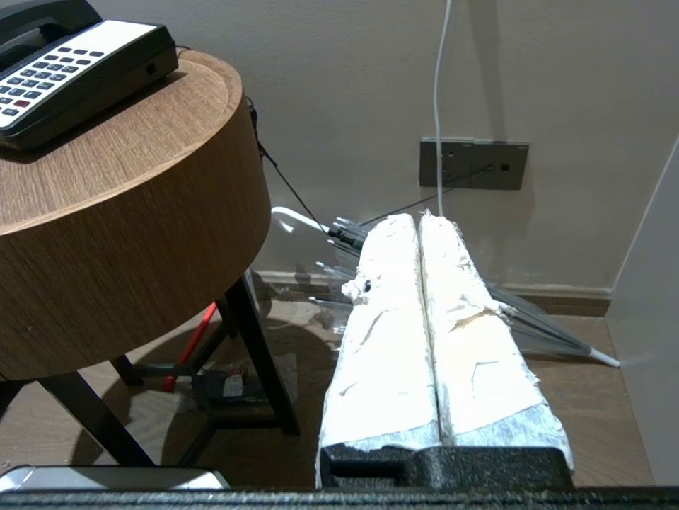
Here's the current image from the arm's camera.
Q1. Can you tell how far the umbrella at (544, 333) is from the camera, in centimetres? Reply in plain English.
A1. The umbrella at (544, 333) is at a depth of 87.4 cm.

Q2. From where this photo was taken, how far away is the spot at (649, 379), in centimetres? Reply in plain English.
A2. The spot at (649, 379) has a depth from the camera of 73.6 cm.

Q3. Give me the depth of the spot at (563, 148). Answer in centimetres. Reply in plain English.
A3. The distance between the lens and the spot at (563, 148) is 73.7 cm.

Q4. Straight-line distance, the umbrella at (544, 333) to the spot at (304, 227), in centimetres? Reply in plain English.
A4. distance from the umbrella at (544, 333) to the spot at (304, 227) is roughly 52.4 cm

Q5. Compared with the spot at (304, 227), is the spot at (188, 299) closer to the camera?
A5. yes

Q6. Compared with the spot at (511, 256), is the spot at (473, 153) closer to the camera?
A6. yes

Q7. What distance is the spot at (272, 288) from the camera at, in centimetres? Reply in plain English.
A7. The camera's distance to the spot at (272, 288) comes out to 107.4 cm.

